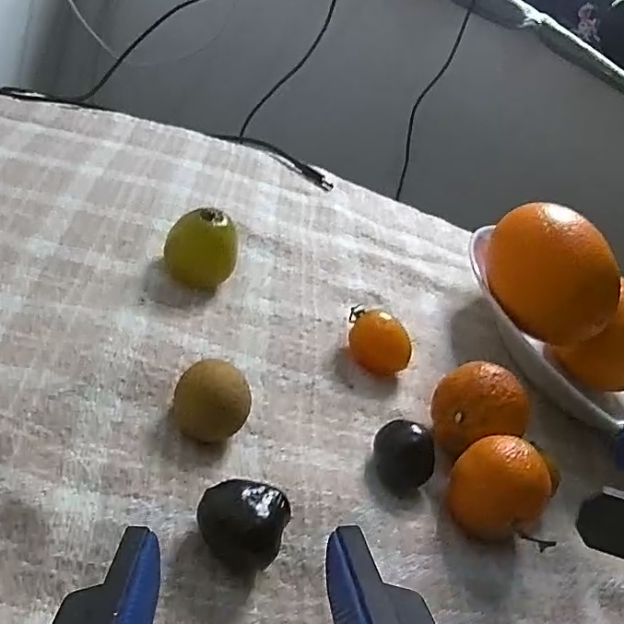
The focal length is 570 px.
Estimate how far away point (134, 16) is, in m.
0.50
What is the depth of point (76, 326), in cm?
20.1
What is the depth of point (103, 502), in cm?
15.8
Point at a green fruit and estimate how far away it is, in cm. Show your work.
Location: (200, 251)
Endpoints: (200, 208), (200, 288)
Span in pixels = 288 - 208 = 80 px
Actual span ≈ 3.4 cm
Depth = focal length * actual span / span in pixels = 570 * 3.4 / 80 = 24.2 cm
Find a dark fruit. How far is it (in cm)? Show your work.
Location: (241, 517)
Endpoints: (226, 565), (254, 481)
Span in pixels = sqrt((254 - 226)^2 + (565 - 481)^2) = 89 px
Actual span ≈ 2.5 cm
Depth = focal length * actual span / span in pixels = 570 * 2.5 / 89 = 16.0 cm
